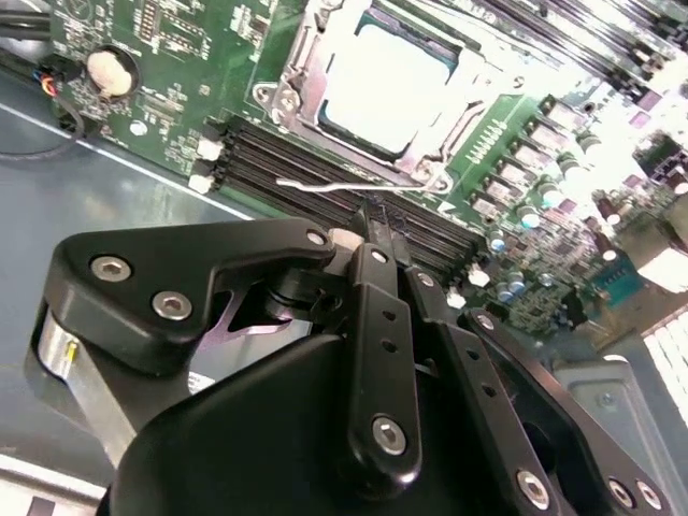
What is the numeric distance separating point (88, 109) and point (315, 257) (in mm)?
174

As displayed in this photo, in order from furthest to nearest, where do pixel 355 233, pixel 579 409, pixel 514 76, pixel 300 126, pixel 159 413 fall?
1. pixel 300 126
2. pixel 514 76
3. pixel 355 233
4. pixel 579 409
5. pixel 159 413

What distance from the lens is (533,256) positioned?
0.745ft

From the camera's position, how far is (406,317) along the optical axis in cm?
9.5

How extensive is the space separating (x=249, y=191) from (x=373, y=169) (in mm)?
66

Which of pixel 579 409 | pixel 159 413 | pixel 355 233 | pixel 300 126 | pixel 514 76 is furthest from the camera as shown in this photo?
pixel 300 126

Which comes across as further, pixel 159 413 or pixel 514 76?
pixel 514 76

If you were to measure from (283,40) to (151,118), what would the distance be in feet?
0.261

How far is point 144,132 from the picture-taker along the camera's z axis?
0.213 m

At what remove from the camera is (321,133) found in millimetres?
196

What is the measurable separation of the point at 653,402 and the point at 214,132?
227 millimetres

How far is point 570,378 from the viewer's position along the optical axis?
0.671ft

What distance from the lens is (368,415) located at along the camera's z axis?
64 millimetres

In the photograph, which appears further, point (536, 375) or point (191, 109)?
point (191, 109)

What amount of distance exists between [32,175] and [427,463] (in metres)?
0.206

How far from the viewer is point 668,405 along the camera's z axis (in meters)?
0.180

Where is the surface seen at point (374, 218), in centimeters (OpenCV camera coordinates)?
(1.1, -1.3, 14.9)

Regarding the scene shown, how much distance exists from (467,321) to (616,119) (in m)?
0.126

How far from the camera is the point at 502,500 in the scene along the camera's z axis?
0.061 m

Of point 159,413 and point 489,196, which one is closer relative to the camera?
point 159,413

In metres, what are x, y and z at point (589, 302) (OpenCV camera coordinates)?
(0.134, 0.025, 0.230)

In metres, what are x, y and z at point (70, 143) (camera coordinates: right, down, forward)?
(-0.132, -0.054, 0.205)

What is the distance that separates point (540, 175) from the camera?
0.649 feet
